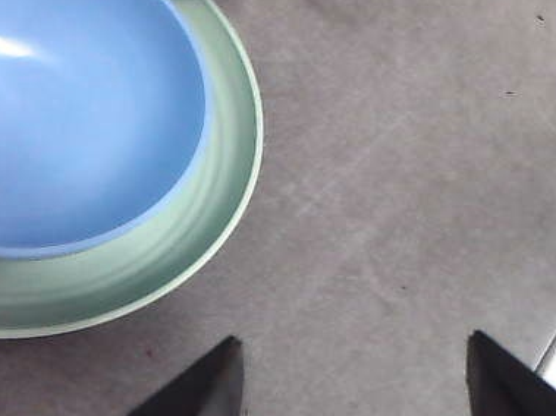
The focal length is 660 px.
Estimate the straight-line distance from the gripper tips to the bowl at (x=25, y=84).
A. 328 millimeters B. 228 millimeters

B

